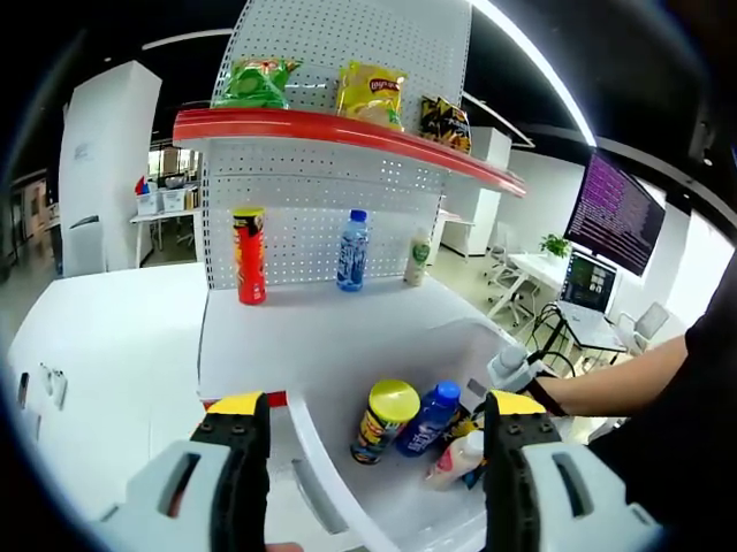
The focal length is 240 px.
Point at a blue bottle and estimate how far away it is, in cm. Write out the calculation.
Location: (354, 250)
Edges: (348, 291), (357, 209)
Size in the image = √((357 − 348)² + (291 − 209)²) = 82 px
Physical size ≈ 21.1 cm
Depth = focal length × physical size / size in the image = 240 × 21.1 / 82 = 61.8 cm
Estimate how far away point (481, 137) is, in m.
3.668
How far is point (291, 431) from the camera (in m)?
0.394
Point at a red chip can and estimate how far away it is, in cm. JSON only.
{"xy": [249, 253], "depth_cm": 44.7}
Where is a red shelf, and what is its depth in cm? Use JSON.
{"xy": [346, 132], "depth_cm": 26.4}
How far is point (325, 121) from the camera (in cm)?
24.7
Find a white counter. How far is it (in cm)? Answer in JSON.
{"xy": [323, 335], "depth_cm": 46.3}
